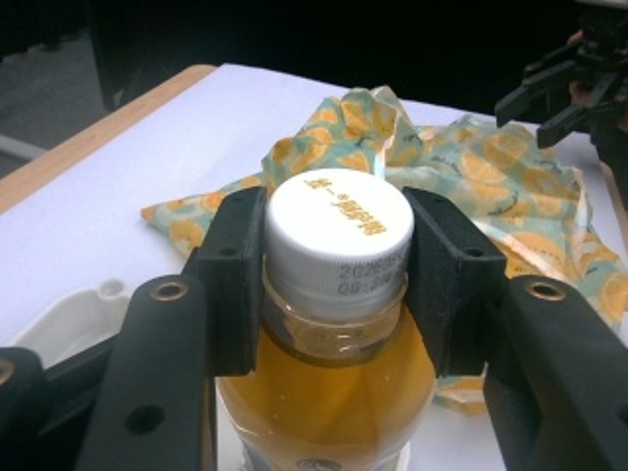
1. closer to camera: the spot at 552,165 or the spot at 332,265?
The spot at 332,265
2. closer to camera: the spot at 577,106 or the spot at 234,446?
The spot at 234,446
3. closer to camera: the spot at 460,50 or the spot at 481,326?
The spot at 481,326
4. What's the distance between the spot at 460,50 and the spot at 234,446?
Roughly 0.970 m
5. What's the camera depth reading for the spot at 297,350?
Roughly 0.098 m
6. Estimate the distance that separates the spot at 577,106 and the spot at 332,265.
Roughly 0.379 m
